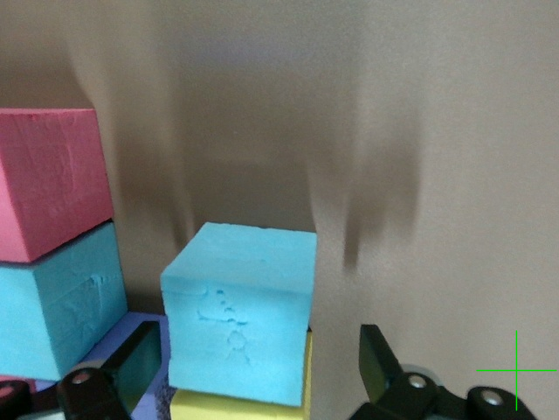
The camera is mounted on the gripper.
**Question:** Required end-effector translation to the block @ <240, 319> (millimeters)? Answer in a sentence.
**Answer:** Move 6 mm left, 23 mm up and 29 mm back.

